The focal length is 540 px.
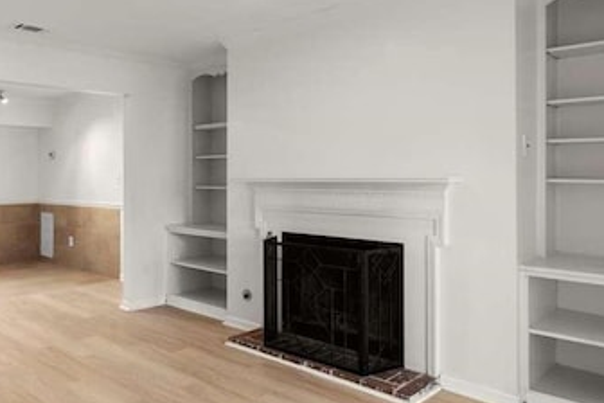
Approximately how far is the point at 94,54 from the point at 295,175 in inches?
81.9

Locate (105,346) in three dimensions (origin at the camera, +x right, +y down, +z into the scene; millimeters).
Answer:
(-1450, 1066, 3844)

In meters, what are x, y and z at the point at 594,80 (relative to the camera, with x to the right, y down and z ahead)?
(1.64, -0.71, 3.50)

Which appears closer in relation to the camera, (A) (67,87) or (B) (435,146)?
(B) (435,146)

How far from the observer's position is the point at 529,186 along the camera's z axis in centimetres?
336

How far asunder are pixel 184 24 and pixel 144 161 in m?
1.55

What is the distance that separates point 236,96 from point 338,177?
116 centimetres

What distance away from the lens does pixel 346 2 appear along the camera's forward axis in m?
3.59

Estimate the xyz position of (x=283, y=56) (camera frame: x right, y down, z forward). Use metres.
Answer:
(-0.16, -1.08, 4.04)

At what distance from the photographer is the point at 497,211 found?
3.23 m

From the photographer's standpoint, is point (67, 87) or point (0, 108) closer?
point (67, 87)

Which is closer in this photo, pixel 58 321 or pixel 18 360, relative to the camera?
pixel 18 360

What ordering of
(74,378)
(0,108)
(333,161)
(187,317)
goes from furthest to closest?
1. (0,108)
2. (187,317)
3. (333,161)
4. (74,378)

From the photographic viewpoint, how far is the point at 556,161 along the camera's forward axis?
143 inches

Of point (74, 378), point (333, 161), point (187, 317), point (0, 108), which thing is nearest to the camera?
point (74, 378)

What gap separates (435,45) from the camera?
3.38 meters

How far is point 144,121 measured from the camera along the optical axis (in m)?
4.90

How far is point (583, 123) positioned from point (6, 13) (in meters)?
3.68

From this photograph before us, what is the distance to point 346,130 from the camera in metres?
3.78

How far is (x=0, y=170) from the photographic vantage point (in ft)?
23.2

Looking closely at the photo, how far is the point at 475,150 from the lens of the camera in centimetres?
328

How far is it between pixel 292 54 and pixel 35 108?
4.72 metres

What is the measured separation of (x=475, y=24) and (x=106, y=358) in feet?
10.2
